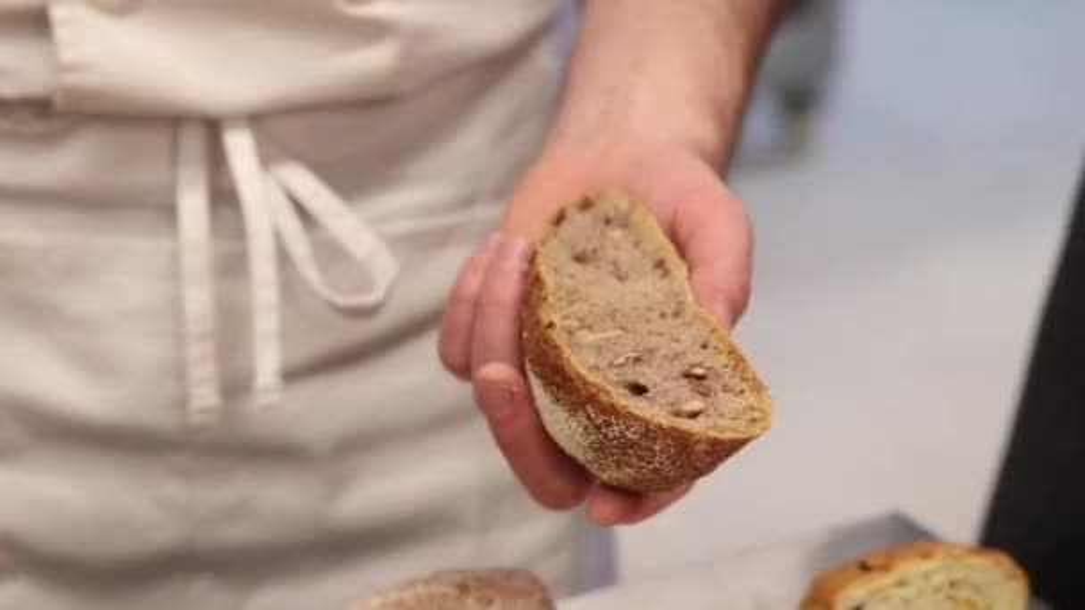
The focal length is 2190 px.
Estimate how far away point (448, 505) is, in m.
1.244
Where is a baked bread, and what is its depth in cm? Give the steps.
Position in the image: (630, 354)
Endpoints: (563, 211), (695, 478)
Apparent size = sqrt((695 - 563)^2 + (478 - 211)^2) = 298 px
True size: about 13.7 cm
Distance = focal length * true size / apparent size = 2190 * 13.7 / 298 = 100.7 cm
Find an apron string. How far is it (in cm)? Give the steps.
Position in the image: (263, 257)
Endpoints: (248, 125), (256, 400)
Apparent size = sqrt((256 - 248)^2 + (400 - 125)^2) = 275 px
True size: about 14.3 cm
Distance = focal length * true size / apparent size = 2190 * 14.3 / 275 = 113.9 cm
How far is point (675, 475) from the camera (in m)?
0.970
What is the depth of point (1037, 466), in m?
1.202
